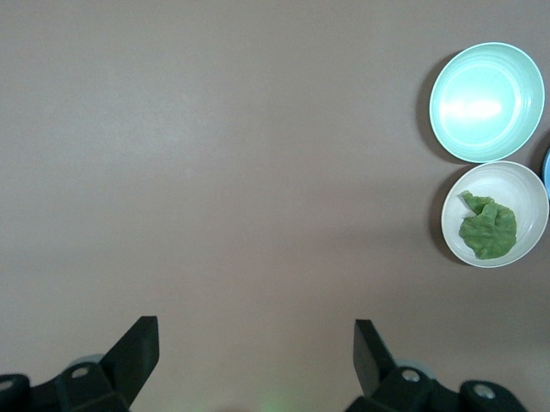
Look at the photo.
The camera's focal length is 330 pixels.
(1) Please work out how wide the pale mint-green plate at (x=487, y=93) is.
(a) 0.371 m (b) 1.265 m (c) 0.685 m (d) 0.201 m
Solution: (d)
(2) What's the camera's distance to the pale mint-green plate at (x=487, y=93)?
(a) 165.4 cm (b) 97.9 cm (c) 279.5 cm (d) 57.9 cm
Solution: (d)
